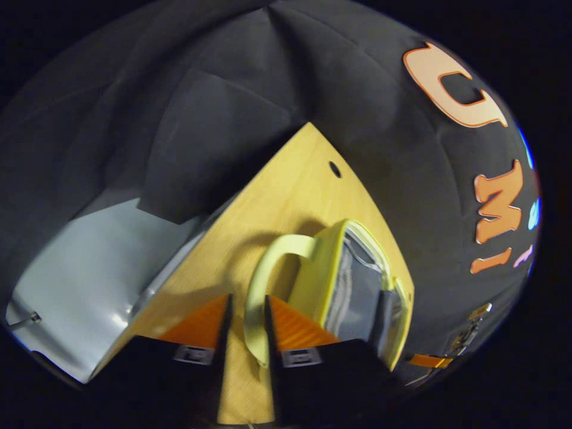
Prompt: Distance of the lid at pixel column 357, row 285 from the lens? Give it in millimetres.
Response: 273 millimetres

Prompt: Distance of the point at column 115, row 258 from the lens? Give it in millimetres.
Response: 552 millimetres

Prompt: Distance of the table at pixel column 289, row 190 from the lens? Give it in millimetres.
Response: 292 millimetres

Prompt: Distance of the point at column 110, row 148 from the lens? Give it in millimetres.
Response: 344 millimetres

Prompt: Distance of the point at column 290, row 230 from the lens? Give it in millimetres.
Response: 251 millimetres

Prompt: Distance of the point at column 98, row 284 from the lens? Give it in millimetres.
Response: 437 millimetres

